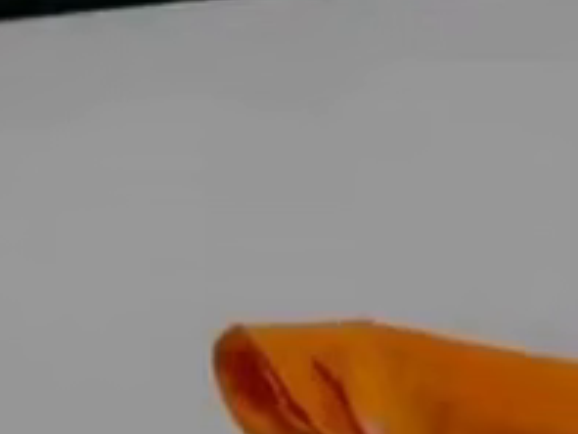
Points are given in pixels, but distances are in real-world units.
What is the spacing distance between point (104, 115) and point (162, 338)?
19.7 centimetres

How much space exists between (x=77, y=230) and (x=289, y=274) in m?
0.108

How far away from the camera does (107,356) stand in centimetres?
37.3

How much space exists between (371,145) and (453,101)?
0.060 meters

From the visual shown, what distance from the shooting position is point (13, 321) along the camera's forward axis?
397mm

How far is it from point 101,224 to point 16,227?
0.133 feet

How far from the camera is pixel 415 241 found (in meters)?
0.412

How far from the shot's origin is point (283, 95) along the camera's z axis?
0.537 metres

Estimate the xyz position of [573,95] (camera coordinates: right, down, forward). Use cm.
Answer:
(15.0, -6.3, 50.4)

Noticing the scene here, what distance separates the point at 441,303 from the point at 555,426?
11.2 centimetres

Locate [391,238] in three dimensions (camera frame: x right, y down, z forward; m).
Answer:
(0.045, 0.010, 0.416)

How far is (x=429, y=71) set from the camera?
21.39 inches

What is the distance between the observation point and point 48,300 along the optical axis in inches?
15.98

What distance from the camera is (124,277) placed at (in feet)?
1.358

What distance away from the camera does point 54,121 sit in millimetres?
540

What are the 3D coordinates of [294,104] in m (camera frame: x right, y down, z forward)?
(0.004, -0.060, 0.529)

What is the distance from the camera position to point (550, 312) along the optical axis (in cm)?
36.5
